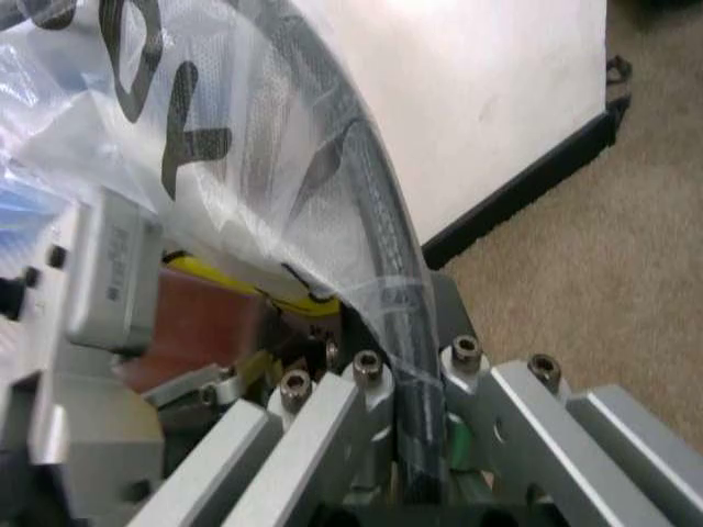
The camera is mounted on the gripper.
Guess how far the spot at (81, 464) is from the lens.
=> 4.0 inches
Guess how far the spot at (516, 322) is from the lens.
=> 19.2 inches
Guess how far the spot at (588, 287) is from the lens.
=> 18.3 inches
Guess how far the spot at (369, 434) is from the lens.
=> 3.4 inches
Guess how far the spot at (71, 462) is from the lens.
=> 3.9 inches
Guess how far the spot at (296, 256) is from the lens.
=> 3.5 inches
